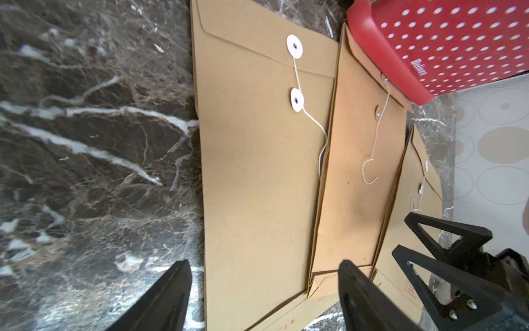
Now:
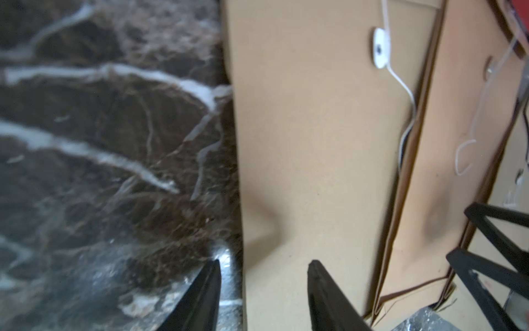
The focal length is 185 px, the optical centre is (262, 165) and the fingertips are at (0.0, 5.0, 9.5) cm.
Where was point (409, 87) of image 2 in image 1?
[321, 124]
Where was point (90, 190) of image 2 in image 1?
[105, 180]
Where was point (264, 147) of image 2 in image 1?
[220, 157]
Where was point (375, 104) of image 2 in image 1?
[296, 133]
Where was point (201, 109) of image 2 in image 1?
[179, 133]
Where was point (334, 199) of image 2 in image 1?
[271, 194]
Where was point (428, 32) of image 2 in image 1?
[329, 91]
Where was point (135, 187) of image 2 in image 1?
[134, 180]
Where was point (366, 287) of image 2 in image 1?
[303, 266]
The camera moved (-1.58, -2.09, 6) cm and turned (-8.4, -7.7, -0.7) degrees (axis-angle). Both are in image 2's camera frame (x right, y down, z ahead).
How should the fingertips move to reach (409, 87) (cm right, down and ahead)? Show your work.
Match in image 1: (321, 124)
Lens distortion: small
Corrected for the turn = (321, 124) rotated by (8.4, 7.7, 0.7) degrees = (354, 92)
Disparity in x = 354 - 409 = -55 px
Pixels from centre = 354 - 262 = 92 px
Depth = (focal length · move right - pixels from centre · move ahead) / disparity = (185 · (-1.58) - 92 · 6) / (-55) = (-292.3 - 552) / (-55) = -844.3 / (-55) = 15.4 cm
Right of the camera ≈ 12.3 cm
Down from the camera ≈ -6.0 cm
From the fingertips = (right, down, depth) - fingertips = (12.3, -6.0, 15.4) - (0.0, 5.0, 9.5) = (12.3, -11.0, 5.9) cm
If I closed now, would that point be between the fingertips? no
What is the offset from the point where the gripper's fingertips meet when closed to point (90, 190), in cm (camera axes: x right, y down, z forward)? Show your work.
Match in image 1: (105, 180)
Lens distortion: small
Corrected for the turn = (105, 180) rotated by (8.4, 7.7, 0.7) degrees = (144, 151)
Disparity in x = 144 - 90 = 54 px
Pixels from centre = 144 - 262 = -118 px
Depth = (focal length · move right - pixels from centre · move ahead) / disparity = (185 · (-1.58) - (-118) · 6) / 54 = (-292.3 - (-708)) / 54 = 415.7 / 54 = 7.7 cm
Right of the camera = (x - centre x) · depth / focal length = (90 - 262) · 7.7 / 185 = -7.2 cm
Down from the camera = (y - centre y) · depth / focal length = (190 - 165) · 7.7 / 185 = 1.0 cm
From the fingertips = (right, down, depth) - fingertips = (-7.2, 1.0, 7.7) - (0.0, 5.0, 9.5) = (-7.2, -4.0, -1.8) cm
If I closed now, would that point be between the fingertips? no
